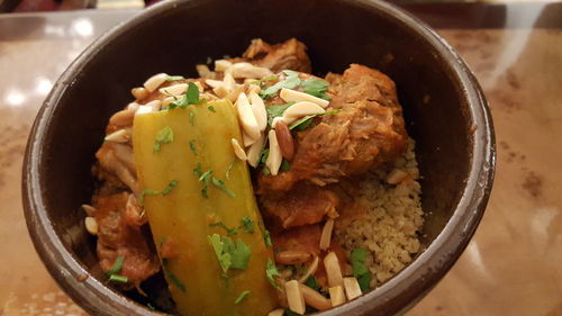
the toasted almond slice at 301,97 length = 2 centimeters.
approx. length of the cooked chicken piece at 347,133 = 6 centimeters.
breadth of the cooked chicken piece at 347,133 = 4 centimeters.
the cooked chicken piece at 347,133 camera depth = 29 centimeters.
